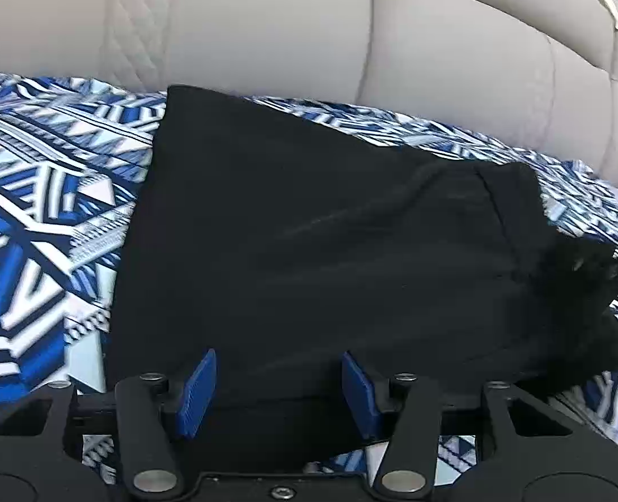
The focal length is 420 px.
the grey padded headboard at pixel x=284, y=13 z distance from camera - 50.9 centimeters
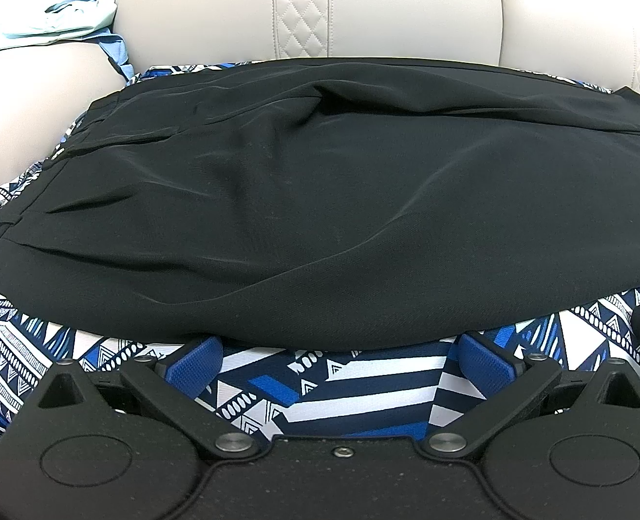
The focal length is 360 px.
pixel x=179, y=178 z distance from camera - 19.9 centimeters
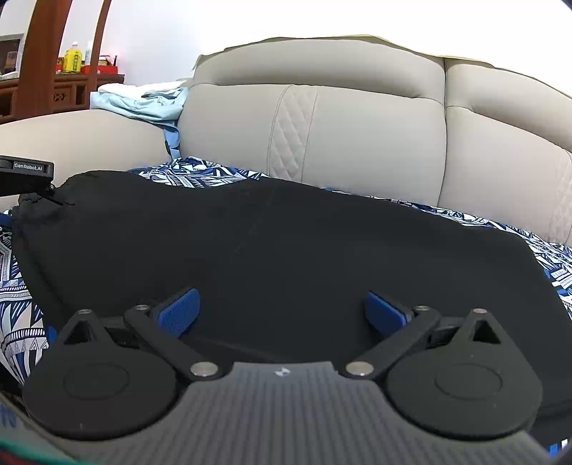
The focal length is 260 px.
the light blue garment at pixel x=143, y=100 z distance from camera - 60.3 centimeters
